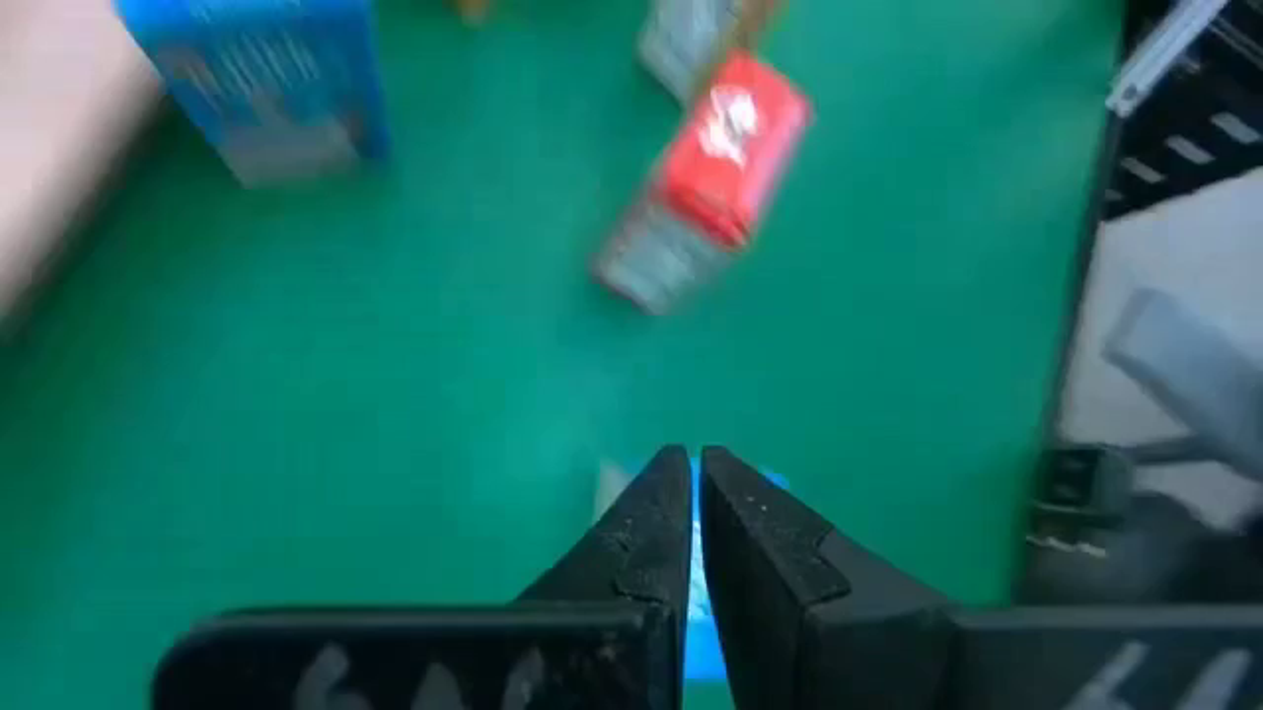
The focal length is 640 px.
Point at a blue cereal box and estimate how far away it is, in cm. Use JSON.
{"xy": [265, 62], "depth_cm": 23.1}
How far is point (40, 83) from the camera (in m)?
0.252
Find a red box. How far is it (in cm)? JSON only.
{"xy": [691, 225], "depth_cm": 25.5}
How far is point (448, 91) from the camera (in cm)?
34.8
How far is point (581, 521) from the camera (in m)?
0.331
